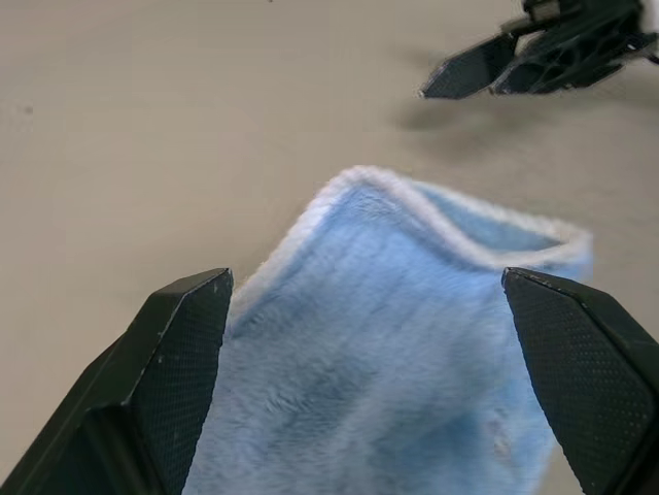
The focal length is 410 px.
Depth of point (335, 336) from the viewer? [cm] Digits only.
14.4

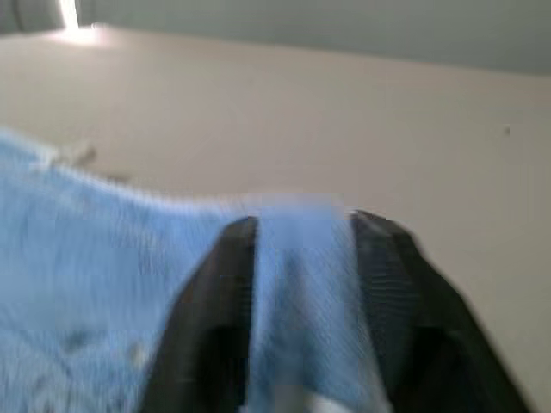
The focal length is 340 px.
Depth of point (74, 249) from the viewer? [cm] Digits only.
13.9

